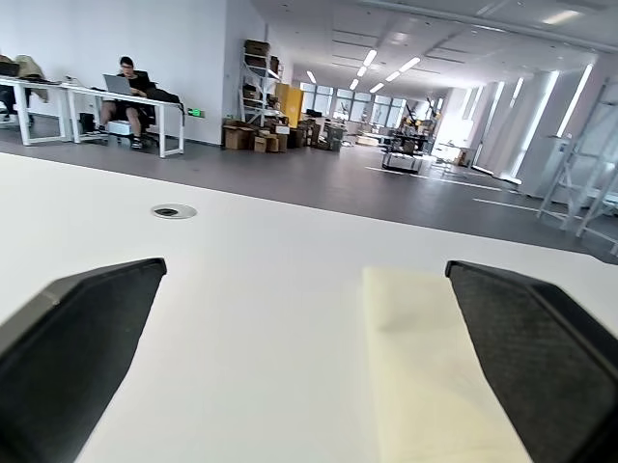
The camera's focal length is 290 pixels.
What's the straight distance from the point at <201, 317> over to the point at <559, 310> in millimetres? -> roughly 214 mm
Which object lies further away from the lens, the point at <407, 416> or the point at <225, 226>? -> the point at <225, 226>
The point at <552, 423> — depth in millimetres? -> roughly 58 mm
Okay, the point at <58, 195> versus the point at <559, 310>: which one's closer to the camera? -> the point at <559, 310>
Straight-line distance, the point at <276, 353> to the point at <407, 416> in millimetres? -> roughly 89 mm
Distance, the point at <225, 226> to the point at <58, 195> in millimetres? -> roughly 237 mm
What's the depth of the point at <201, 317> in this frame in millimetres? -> roughly 223 mm
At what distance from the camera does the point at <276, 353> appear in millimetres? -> roughly 202 mm
